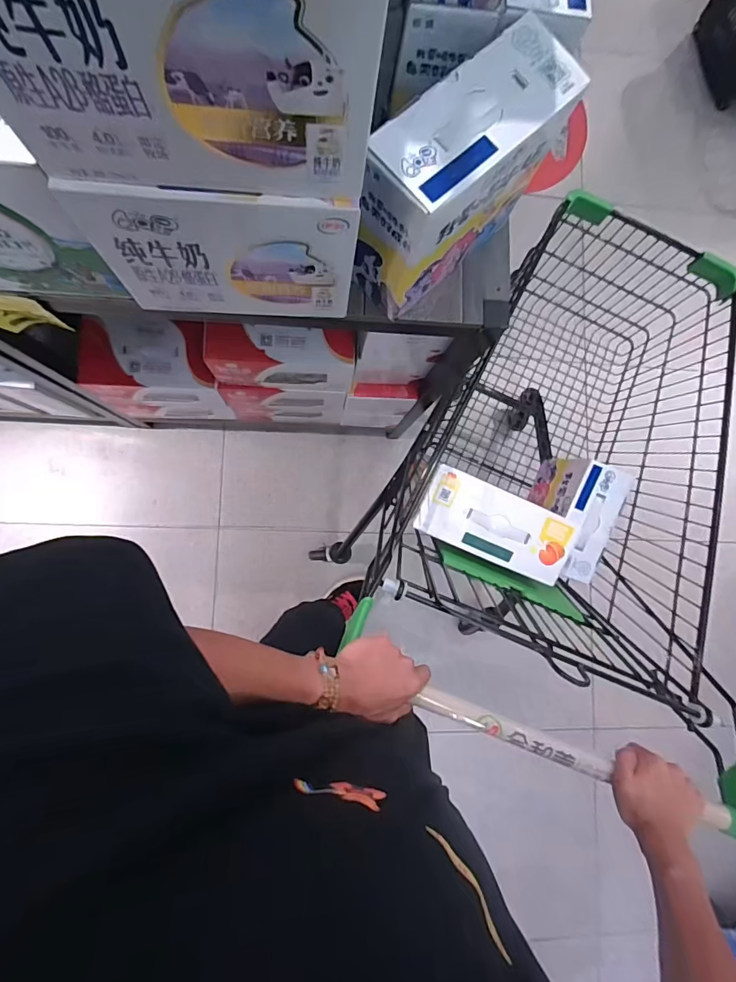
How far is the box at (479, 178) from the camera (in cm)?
51.2
